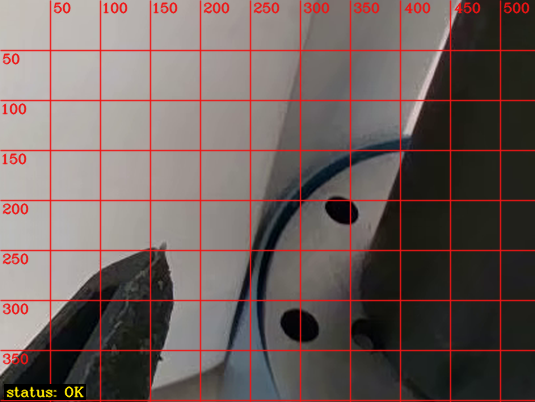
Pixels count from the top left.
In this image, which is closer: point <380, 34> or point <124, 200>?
point <124, 200>

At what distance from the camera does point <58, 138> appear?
~5.1 inches

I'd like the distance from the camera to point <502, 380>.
~6.0 inches

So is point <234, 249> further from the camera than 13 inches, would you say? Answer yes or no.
no

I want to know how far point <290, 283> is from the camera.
~7.1 inches

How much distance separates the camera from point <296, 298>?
~7.0 inches

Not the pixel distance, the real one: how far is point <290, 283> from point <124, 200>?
~1.9 inches

